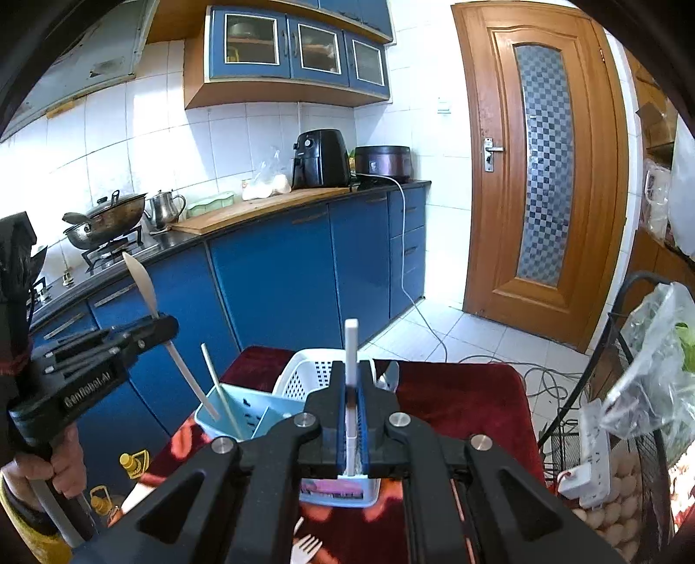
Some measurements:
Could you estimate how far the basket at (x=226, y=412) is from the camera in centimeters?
27.6
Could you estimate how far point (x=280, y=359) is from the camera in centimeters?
52.5
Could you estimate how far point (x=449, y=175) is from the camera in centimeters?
129.1
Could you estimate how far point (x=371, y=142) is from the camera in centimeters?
151.2
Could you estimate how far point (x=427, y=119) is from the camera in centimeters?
120.7
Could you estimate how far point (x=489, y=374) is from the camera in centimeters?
42.6
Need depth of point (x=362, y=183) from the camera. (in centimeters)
121.0
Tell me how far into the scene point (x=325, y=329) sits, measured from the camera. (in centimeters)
113.0
